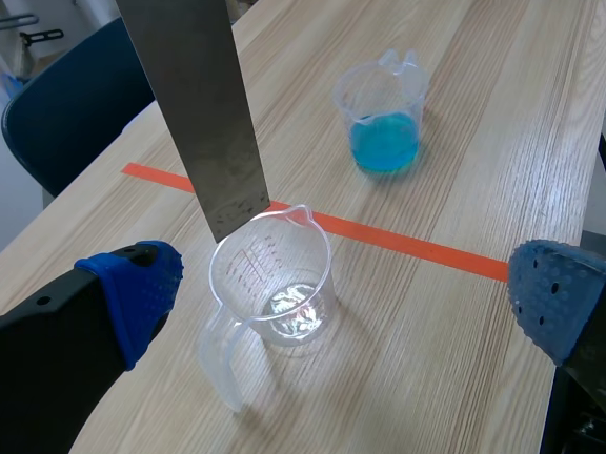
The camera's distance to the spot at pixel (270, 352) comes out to 355 mm.
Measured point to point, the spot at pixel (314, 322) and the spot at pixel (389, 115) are 203 mm apart.
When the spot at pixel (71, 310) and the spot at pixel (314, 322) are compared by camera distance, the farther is the spot at pixel (314, 322).
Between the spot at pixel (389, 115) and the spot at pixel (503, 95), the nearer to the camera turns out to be the spot at pixel (389, 115).
